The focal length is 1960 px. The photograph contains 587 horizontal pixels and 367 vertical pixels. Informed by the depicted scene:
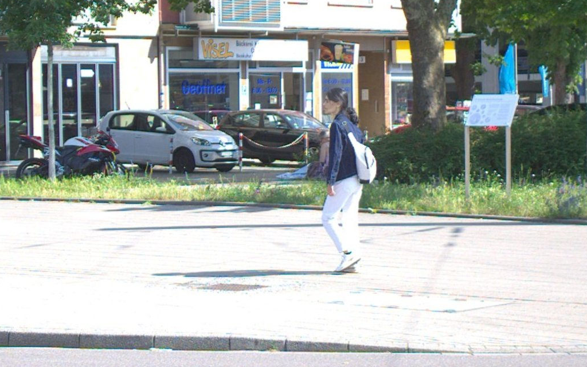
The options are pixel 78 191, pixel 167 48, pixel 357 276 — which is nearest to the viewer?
pixel 357 276

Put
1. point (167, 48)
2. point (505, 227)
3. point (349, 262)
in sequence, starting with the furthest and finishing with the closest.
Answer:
1. point (167, 48)
2. point (505, 227)
3. point (349, 262)

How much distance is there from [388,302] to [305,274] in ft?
7.35

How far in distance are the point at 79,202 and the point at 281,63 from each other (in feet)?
120

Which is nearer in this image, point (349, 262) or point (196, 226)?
point (349, 262)

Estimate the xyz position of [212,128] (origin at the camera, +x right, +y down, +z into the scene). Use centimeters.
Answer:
(-186, -126, 4536)

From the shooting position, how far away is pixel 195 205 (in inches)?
984

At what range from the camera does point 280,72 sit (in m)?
62.1

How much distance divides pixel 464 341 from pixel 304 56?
4378 cm

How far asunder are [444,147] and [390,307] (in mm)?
21126

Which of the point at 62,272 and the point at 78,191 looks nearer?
the point at 62,272

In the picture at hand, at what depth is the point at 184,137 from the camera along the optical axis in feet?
148

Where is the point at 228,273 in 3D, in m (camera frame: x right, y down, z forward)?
(-0.59, 0.81, 17.69)

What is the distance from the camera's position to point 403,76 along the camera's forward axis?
61.3m

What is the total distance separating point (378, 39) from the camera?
6024cm

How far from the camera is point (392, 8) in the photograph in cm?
6065

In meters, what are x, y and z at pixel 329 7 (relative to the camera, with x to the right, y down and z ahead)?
(1.06, -5.17, 58.12)

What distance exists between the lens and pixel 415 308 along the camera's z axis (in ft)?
49.0

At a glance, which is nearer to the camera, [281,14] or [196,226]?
[196,226]

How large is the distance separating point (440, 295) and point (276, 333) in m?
3.07

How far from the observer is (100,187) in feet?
93.0

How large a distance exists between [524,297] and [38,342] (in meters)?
4.54

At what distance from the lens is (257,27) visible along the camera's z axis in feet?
180
